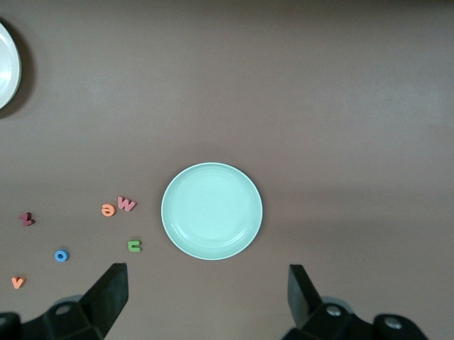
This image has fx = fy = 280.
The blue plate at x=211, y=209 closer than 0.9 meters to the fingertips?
yes
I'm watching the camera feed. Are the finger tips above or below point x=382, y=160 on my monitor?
below
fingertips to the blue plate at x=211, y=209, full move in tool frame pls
0.020 meters to the left; 0.064 meters down; 0.393 meters forward
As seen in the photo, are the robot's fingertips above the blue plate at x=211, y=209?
no
